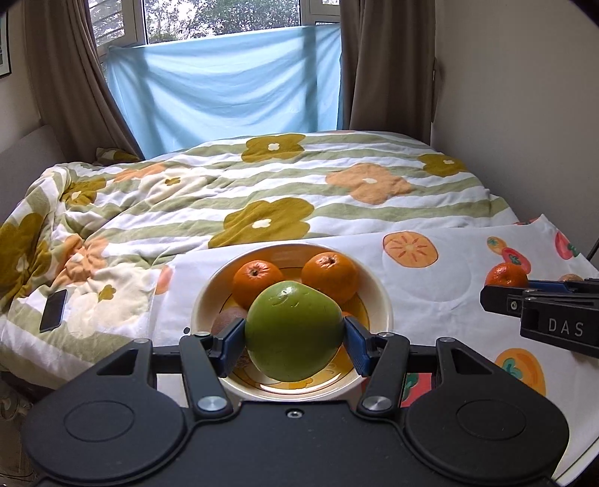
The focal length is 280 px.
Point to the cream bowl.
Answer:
(382,296)

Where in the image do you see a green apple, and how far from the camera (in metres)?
[294,330], 0.125 metres

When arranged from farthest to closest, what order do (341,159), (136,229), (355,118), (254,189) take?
(355,118), (341,159), (254,189), (136,229)

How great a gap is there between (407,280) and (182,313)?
10.99 inches

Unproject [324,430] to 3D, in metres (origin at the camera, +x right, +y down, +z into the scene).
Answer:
(0.007, 0.038, 0.054)

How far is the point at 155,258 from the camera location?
0.69 metres

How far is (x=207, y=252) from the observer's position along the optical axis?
40.0cm

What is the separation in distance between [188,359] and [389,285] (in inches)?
11.41

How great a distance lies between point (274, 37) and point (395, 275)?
144.8 centimetres

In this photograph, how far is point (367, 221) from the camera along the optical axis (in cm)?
72.6

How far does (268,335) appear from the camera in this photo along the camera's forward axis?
12.6cm

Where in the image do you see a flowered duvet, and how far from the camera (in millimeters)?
(262, 180), 930 millimeters

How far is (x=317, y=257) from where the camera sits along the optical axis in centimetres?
29.8

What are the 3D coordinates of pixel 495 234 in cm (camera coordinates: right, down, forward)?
(35.4, -4.4, 39.9)

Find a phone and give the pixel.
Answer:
[53,310]

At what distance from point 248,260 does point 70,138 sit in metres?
1.61

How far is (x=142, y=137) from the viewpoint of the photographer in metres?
1.34

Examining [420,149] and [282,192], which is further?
[420,149]

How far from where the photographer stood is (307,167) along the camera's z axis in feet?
3.22

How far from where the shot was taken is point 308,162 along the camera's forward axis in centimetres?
100.8

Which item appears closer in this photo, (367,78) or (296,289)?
(296,289)

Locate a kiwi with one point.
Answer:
[225, 324]
